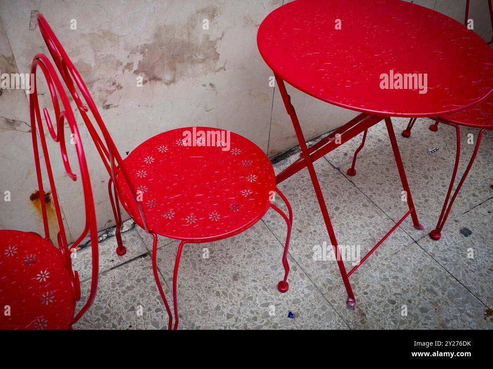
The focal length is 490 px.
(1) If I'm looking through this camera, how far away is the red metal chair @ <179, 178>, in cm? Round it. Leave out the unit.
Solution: 121
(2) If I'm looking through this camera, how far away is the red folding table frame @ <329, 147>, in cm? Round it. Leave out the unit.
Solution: 131
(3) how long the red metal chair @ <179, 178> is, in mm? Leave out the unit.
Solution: 832
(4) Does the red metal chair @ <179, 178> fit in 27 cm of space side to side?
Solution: No.
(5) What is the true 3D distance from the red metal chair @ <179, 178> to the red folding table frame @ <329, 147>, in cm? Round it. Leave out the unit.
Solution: 41
